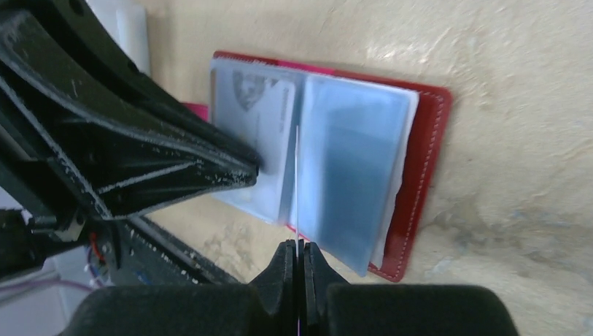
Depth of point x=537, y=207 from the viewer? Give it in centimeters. Approx. 12.5 centimeters
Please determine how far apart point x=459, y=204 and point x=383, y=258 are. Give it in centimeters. Approx. 5.4 centimeters
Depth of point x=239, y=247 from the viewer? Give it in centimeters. Approx. 26.5 centimeters
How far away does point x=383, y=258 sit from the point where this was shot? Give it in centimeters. Approx. 17.5 centimeters
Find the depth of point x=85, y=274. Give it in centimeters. Approx. 58.7 centimeters
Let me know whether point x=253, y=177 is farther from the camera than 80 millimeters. Yes
